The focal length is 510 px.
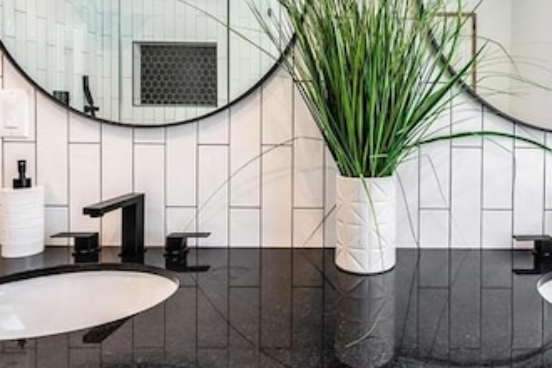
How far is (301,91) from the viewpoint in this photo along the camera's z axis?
3.65 ft

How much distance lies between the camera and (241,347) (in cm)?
79

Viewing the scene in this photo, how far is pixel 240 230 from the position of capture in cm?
130

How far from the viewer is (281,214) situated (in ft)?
4.20

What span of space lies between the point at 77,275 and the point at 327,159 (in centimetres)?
60

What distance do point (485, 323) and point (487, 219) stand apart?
0.45 metres

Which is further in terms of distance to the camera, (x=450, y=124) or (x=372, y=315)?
(x=450, y=124)

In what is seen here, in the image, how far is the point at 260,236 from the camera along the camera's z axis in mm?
1295

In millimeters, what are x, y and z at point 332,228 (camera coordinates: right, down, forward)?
(143, 106, 1267)

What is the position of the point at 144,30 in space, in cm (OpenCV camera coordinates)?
(-30, -36, 125)

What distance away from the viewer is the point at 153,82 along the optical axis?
1.26m

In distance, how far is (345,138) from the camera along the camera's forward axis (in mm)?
1030

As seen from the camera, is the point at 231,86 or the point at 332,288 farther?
the point at 231,86

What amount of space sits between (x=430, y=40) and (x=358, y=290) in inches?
22.8

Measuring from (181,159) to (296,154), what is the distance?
0.92 ft

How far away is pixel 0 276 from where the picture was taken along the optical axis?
1.14 m

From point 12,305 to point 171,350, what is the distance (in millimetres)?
517

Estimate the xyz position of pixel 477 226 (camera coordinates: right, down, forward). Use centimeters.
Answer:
(49, 10, 121)

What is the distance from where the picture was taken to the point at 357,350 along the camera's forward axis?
0.75 metres

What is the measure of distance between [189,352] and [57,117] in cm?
77

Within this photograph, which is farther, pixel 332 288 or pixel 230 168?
pixel 230 168
